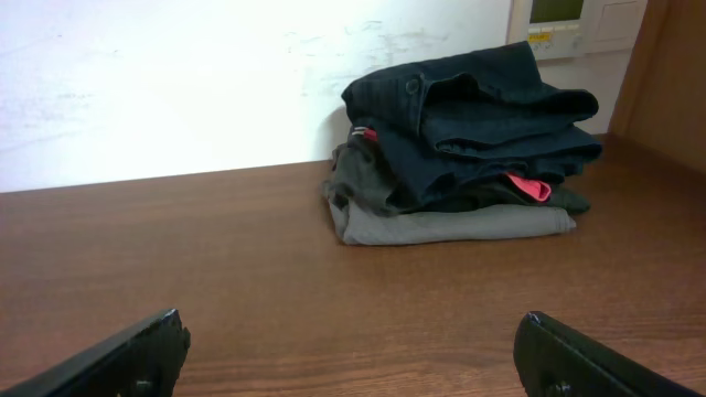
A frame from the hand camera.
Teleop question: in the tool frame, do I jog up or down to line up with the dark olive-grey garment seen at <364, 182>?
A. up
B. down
B
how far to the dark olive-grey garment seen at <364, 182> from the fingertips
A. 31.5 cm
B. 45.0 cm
A
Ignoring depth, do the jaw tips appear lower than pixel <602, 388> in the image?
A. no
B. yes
A
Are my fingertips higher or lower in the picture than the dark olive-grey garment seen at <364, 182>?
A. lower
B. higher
A
